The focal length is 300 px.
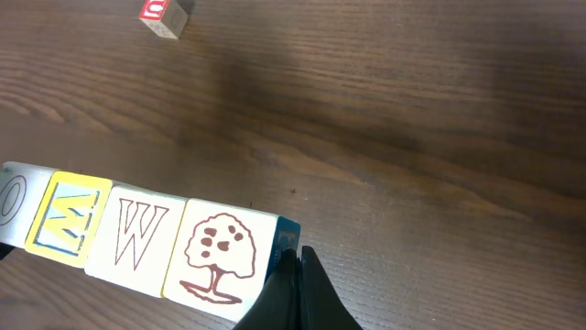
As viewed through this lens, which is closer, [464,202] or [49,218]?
[49,218]

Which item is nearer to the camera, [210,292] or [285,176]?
[210,292]

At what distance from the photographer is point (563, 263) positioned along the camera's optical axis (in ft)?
0.597

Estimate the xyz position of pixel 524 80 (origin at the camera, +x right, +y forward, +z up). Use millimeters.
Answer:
(169, 212, 60)

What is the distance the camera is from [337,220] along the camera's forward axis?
0.226m

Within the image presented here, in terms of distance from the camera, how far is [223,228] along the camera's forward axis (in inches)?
3.52

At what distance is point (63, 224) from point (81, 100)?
0.964ft

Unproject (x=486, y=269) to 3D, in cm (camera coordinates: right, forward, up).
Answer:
(12.8, 19.2, -6.9)

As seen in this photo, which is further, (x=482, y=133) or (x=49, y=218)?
(x=482, y=133)

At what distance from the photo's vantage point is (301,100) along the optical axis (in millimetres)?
258

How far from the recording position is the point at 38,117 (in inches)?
13.72

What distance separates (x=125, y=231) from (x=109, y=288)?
0.737 feet

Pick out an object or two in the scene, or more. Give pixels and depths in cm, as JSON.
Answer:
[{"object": "tree block", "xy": [220, 249], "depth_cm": 8.8}]

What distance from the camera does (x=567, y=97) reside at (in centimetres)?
20.2

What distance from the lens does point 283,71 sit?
27.0cm

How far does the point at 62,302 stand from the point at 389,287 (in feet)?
0.982

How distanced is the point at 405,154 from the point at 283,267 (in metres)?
0.174

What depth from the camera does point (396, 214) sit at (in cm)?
21.5
